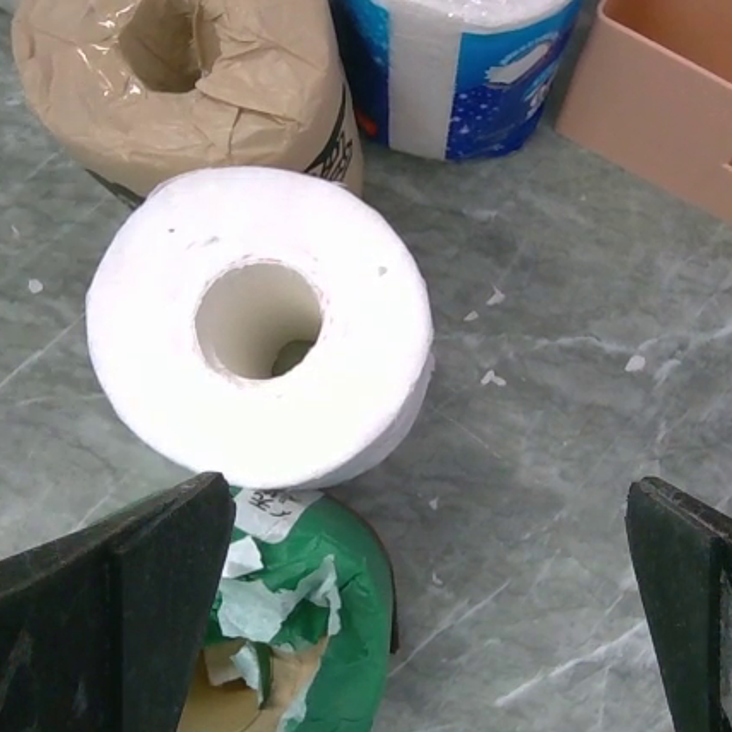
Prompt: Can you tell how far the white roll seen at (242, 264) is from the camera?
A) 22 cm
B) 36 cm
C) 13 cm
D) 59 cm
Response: A

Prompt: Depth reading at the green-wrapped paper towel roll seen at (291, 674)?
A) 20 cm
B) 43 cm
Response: A

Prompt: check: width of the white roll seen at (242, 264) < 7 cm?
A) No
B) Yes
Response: A

